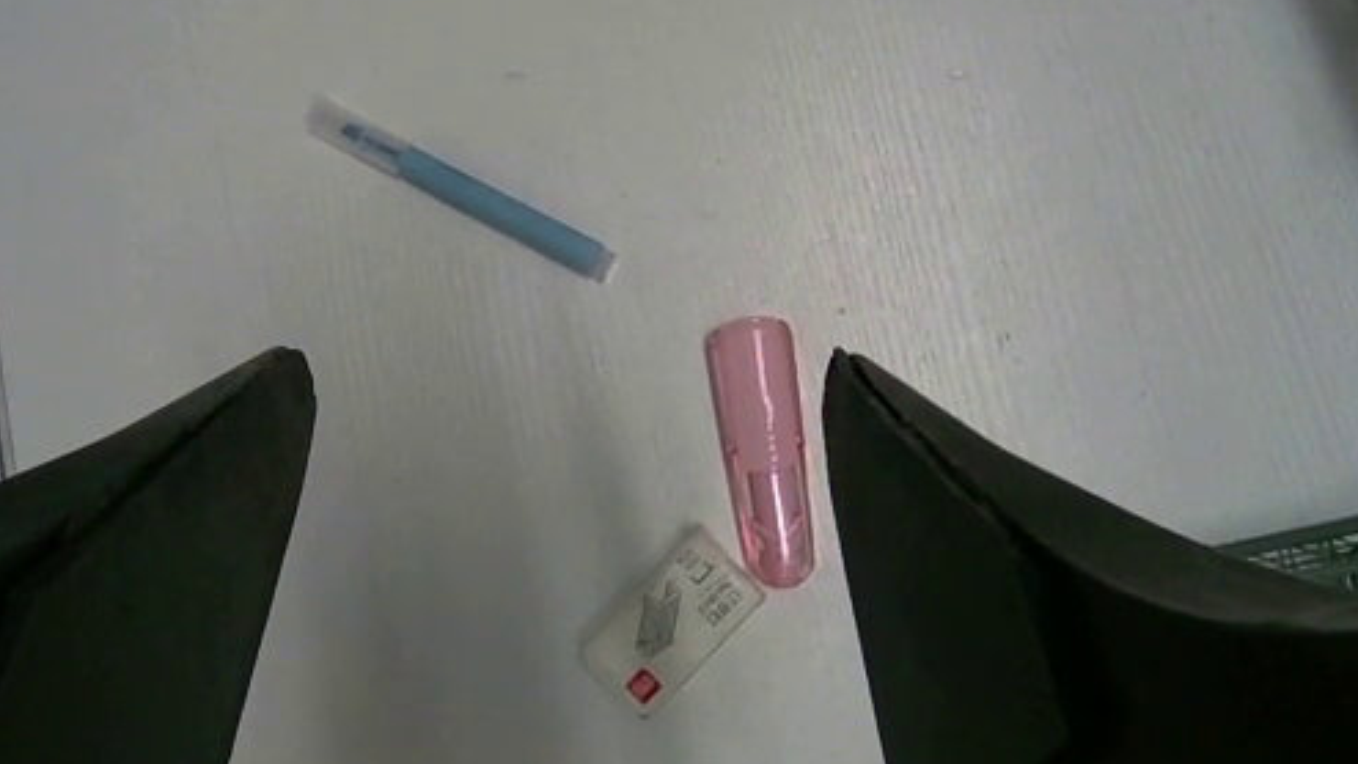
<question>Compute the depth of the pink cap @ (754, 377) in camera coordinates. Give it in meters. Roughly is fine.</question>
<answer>0.34</answer>
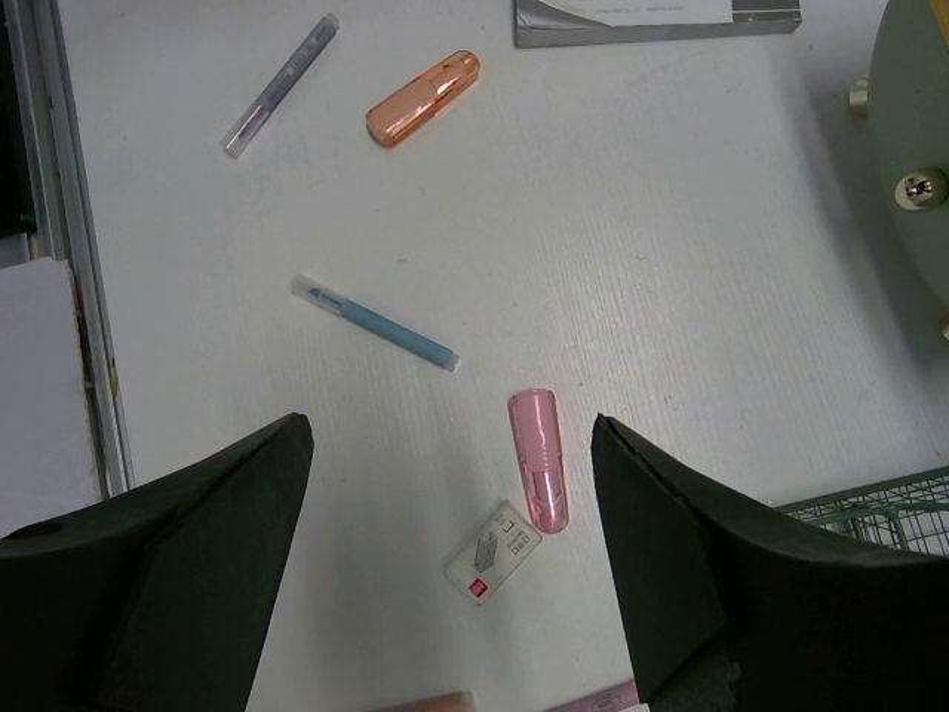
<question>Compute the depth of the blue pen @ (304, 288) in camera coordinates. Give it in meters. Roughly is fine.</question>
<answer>0.38</answer>
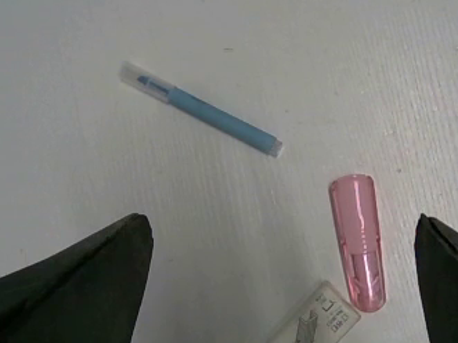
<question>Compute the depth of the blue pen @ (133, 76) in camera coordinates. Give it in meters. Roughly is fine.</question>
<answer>0.37</answer>
